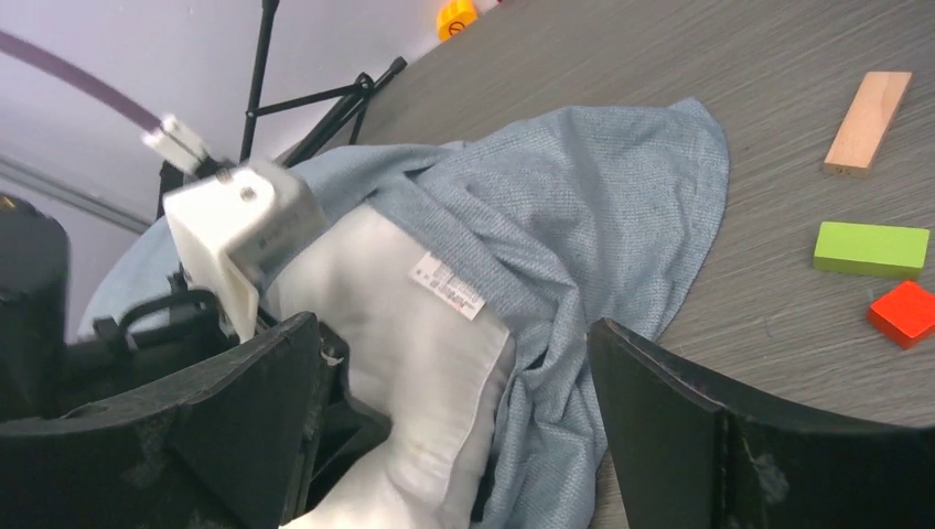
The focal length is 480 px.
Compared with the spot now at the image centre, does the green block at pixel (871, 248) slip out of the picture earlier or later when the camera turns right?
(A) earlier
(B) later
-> B
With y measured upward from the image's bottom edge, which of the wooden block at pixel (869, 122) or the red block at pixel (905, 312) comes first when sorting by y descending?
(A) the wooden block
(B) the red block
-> A
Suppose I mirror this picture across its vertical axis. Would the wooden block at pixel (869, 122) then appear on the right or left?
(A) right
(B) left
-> B
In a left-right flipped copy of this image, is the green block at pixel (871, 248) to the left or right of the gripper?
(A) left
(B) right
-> A
